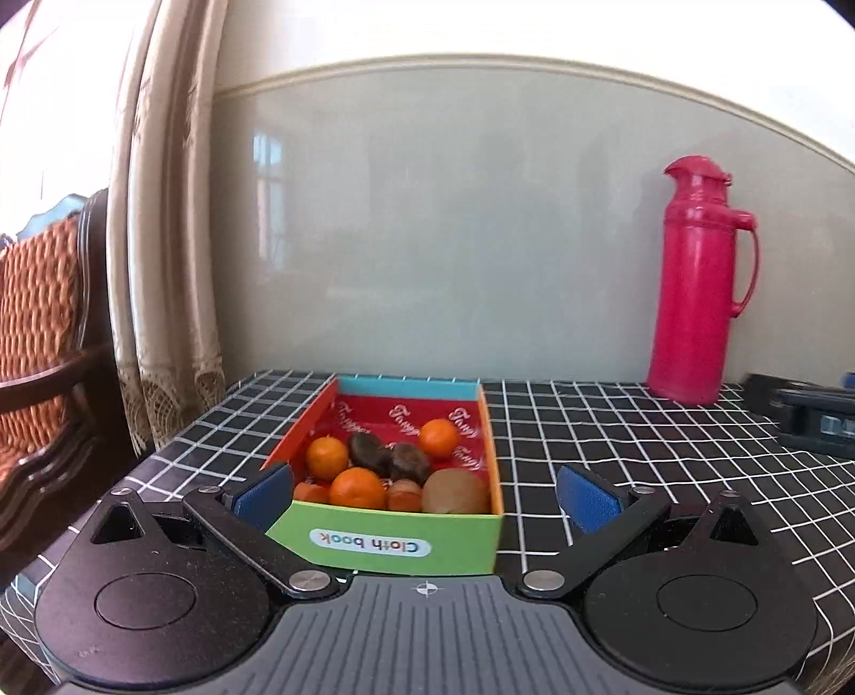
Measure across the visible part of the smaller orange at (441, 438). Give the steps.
True span ≈ 3.9 cm
Edges: (420, 428), (455, 446)
Apparent span = √((455 − 420)² + (446 − 428)²) = 39 px
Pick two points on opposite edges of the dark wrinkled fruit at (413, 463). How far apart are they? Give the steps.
True span ≈ 3.5 cm
Edges: (391, 460), (430, 466)
Apparent span = √((430 − 391)² + (466 − 460)²) = 39 px
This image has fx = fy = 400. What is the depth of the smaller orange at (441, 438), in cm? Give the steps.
Depth = focal length × true span / apparent span = 400 × 3.9 / 39 = 40.0 cm
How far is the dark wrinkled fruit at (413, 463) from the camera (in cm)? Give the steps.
Depth = focal length × true span / apparent span = 400 × 3.5 / 39 = 35.9 cm
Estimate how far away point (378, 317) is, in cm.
66.6
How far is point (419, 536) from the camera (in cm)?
23.1
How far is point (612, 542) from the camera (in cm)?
7.0
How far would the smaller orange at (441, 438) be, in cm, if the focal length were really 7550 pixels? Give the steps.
Depth = focal length × true span / apparent span = 7550 × 3.9 / 39 = 755.0 cm
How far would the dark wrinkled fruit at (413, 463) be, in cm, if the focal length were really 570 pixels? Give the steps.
Depth = focal length × true span / apparent span = 570 × 3.5 / 39 = 51.2 cm
